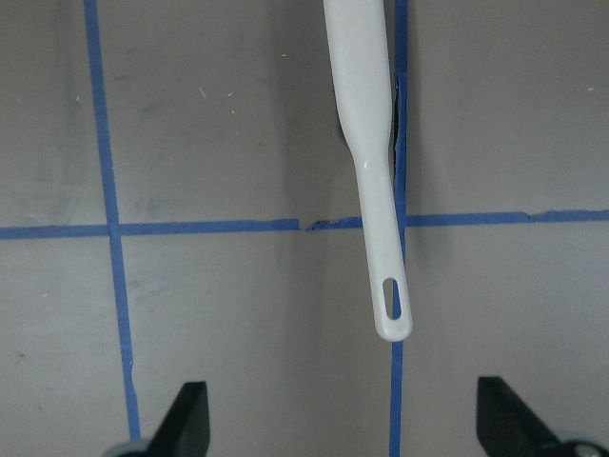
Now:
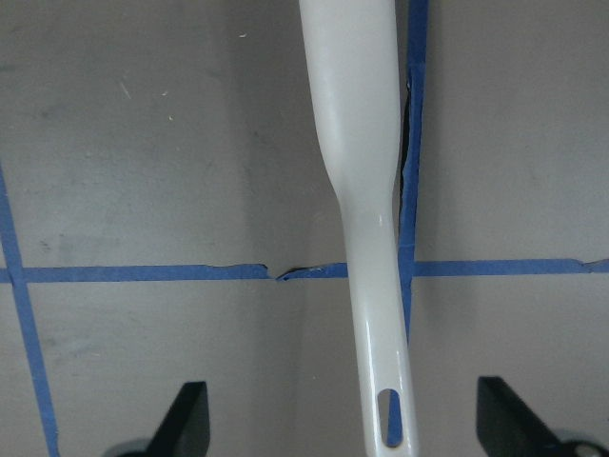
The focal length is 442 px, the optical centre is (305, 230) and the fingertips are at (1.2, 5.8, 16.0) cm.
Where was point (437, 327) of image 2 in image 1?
[425, 265]
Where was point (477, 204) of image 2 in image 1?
[449, 171]
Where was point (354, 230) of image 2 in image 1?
[363, 173]
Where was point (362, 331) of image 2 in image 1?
[370, 240]
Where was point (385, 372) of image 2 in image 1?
[388, 267]
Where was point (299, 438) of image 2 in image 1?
[321, 362]
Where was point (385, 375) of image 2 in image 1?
[388, 269]
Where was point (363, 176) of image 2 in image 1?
[369, 135]
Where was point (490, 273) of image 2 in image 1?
[461, 223]
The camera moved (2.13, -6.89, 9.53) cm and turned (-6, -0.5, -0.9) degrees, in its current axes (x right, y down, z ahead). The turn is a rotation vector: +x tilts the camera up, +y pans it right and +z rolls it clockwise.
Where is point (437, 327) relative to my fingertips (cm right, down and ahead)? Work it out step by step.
In image 1: (425, 265)
Lens distortion: small
With the camera's turn undone = (425, 265) rotated by (6, 0.5, 0.9) degrees = (429, 221)
Parallax in y = 221 − 327 = -106 px
Pixels from centre = 221 − 230 = -9 px
Depth = (focal length × move down − pixels from centre × move ahead) / parallax = (442 × (-6.89) − (-9) × 9.53) / (-106) = (-3045.38 − (-85.77)) / (-106) = -2959.61 / (-106) = 27.9 cm
Right of the camera = (x − centre x) × depth / focal length = (437 − 305) × 27.9 / 442 = 8.3 cm
Down from the camera = (y − centre y) × depth / focal length = (327 − 230) × 27.9 / 442 = 6.1 cm
Offset = (right, down, depth) − fingertips = (8.3, 6.1, 27.9) − (1.2, 5.8, 16.0) = (7.1, 0.3, 11.9) cm
Is that point where the fingertips would close? no
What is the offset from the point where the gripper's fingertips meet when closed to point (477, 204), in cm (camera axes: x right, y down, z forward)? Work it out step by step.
In image 1: (449, 171)
Lens distortion: small
With the camera's turn undone = (449, 171) rotated by (6, 0.5, 0.9) degrees = (457, 125)
Parallax in y = 125 − 204 = -79 px
Pixels from centre = 125 − 230 = -105 px
Depth = (focal length × move down − pixels from centre × move ahead) / parallax = (442 × (-6.89) − (-105) × 9.53) / (-79) = (-3045.38 − (-1000.65)) / (-79) = -2044.73 / (-79) = 25.9 cm
Right of the camera = (x − centre x) × depth / focal length = (477 − 305) × 25.9 / 442 = 10.1 cm
Down from the camera = (y − centre y) × depth / focal length = (204 − 230) × 25.9 / 442 = -1.5 cm
Offset = (right, down, depth) − fingertips = (10.1, -1.5, 25.9) − (1.2, 5.8, 16.0) = (8.9, -7.3, 9.9) cm
Is that point where the fingertips would close? no
